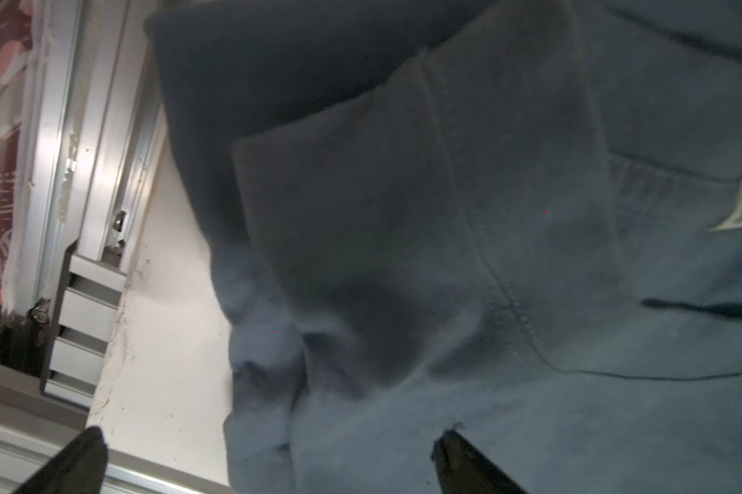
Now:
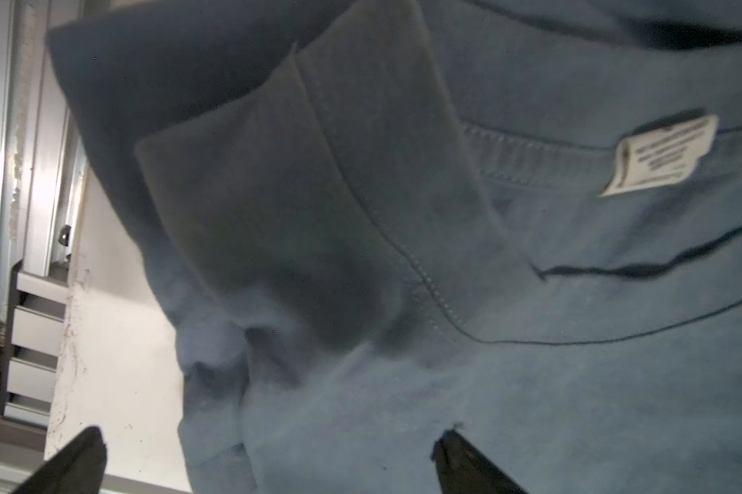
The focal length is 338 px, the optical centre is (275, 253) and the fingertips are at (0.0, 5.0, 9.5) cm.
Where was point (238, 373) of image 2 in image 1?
[291, 376]
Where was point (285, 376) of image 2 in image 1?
[347, 387]
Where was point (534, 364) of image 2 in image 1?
[601, 395]
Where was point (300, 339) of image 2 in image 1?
[368, 352]
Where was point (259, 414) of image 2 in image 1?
[312, 421]
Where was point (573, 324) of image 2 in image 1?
[651, 358]
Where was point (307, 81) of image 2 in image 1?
[435, 90]
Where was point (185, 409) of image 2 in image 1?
[234, 407]
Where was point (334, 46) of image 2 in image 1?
[468, 55]
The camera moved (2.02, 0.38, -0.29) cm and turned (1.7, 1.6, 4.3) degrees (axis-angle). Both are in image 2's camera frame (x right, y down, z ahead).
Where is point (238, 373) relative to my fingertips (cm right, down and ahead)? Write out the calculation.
Same point in image 1: (291, 376)
Lens distortion: small
Corrected for the turn = (291, 376) rotated by (-1.7, -1.6, -4.3) degrees = (291, 386)
Parallax in x = 291 − 238 = 53 px
Pixels from centre = 291 − 275 = 16 px
Depth = (focal length × move right − pixels from centre × move ahead) / parallax = (338 × 2.02 − 16 × (-0.29)) / 53 = (682.76 − (-4.64)) / 53 = 687.4 / 53 = 13.0 cm
Right of the camera ≈ -1.4 cm
Down from the camera ≈ 4.3 cm
From the fingertips = (right, down, depth) − fingertips = (-1.4, 4.3, 13.0) − (0.0, 5.0, 9.5) = (-1.4, -0.7, 3.5) cm
Between the fingers? no
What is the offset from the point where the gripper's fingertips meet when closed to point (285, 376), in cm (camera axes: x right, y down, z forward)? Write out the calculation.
Same point in image 1: (347, 387)
Lens distortion: small
Corrected for the turn = (347, 387) rotated by (-1.7, -1.6, -4.3) degrees = (348, 392)
Parallax in x = 348 − 285 = 63 px
Pixels from centre = 348 − 275 = 73 px
Depth = (focal length × move right − pixels from centre × move ahead) / parallax = (338 × 2.02 − 73 × (-0.29)) / 63 = (682.76 − (-21.17)) / 63 = 703.93 / 63 = 11.2 cm
Right of the camera ≈ 0.3 cm
Down from the camera ≈ 3.8 cm
From the fingertips = (right, down, depth) − fingertips = (0.3, 3.8, 11.2) − (0.0, 5.0, 9.5) = (0.3, -1.2, 1.7) cm
Between the fingers? no
